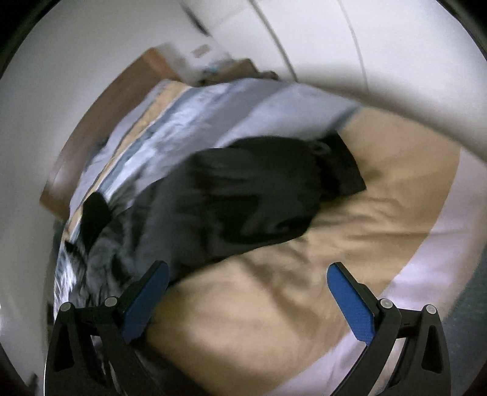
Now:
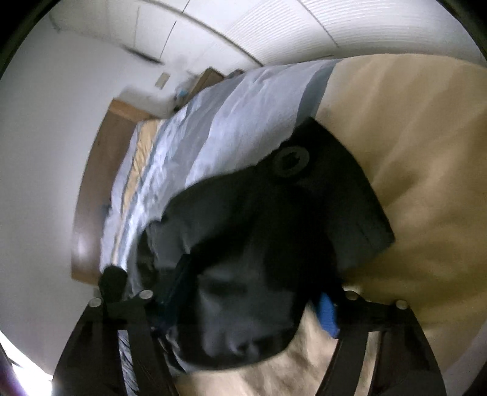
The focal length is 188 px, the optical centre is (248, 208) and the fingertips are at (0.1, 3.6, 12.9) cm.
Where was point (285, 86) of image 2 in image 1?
[323, 106]
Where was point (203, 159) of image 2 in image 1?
[243, 129]
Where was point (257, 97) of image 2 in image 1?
[300, 104]
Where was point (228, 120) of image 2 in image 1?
[272, 110]
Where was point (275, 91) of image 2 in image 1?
[314, 106]
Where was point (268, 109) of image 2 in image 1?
[306, 114]
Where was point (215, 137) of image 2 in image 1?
[259, 118]
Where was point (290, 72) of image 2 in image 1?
[330, 99]
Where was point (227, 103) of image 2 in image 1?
[274, 99]
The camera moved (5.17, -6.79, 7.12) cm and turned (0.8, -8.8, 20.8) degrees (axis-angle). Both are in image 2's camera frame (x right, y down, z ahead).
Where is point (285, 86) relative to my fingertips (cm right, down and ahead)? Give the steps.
Match in image 1: (323, 106)
Lens distortion: too large to triangulate
Depth ≈ 16.4 cm
Right of the camera ≈ 3.9 cm
Down from the camera ≈ -12.6 cm
Offset = (right, down, depth) − fingertips = (3.9, -12.6, 16.4) − (0.1, 3.6, 12.9) = (3.8, -16.2, 3.5) cm
Between the fingers? no
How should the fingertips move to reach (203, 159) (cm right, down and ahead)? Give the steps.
Match in image 1: (243, 129)
Lens distortion: small
Without the rotation = (243, 129) rotated by (-0.8, 8.8, -20.8) degrees = (244, 134)
Shift in x = 244 − 203 = 41 px
Pixels from centre = 244 − 248 = -4 px
Depth = (focal length × move right − pixels from centre × move ahead) ÷ shift = (188 × 5.17 − (-4) × 7.12) ÷ 41 = (971.96 − (-28.48)) ÷ 41 = 1000.44 ÷ 41 = 24.4 cm
Right of the camera ≈ -6.0 cm
Down from the camera ≈ -6.6 cm
Offset = (right, down, depth) − fingertips = (-6.0, -6.6, 24.4) − (0.1, 3.6, 12.9) = (-6.1, -10.2, 11.5) cm
Between the fingers? no
